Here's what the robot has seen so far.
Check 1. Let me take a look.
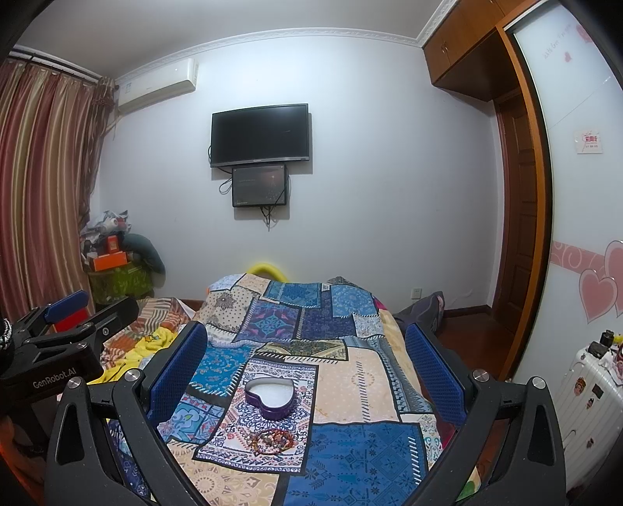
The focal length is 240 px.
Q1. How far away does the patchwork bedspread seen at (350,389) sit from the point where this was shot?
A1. 1.5 ft.

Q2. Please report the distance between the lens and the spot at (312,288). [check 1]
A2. 3.8 ft.

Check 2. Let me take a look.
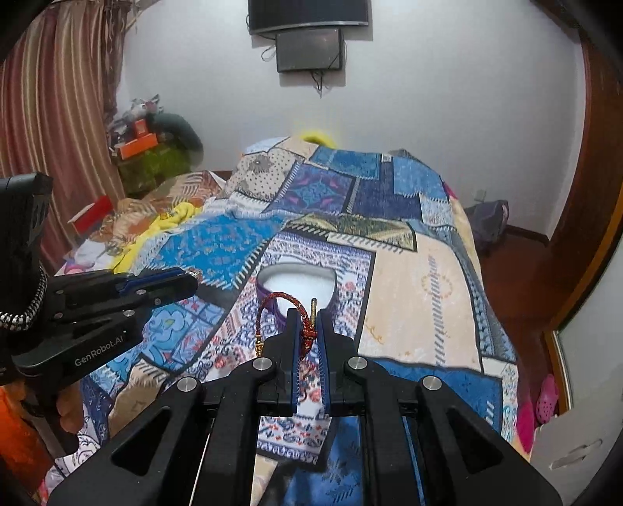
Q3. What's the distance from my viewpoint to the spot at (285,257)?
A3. 1.2 ft.

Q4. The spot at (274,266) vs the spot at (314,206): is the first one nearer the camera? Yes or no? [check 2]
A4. Yes.

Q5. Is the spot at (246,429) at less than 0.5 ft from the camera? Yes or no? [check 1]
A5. No.

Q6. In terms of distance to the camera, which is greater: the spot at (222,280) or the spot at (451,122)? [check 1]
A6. The spot at (451,122).

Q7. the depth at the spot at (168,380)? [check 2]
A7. 0.7 ft.

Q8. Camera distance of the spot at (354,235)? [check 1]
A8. 5.8 ft.

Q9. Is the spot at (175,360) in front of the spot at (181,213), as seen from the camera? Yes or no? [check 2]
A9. Yes.

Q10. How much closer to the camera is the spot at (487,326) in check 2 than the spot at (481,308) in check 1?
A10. 5.1 ft.

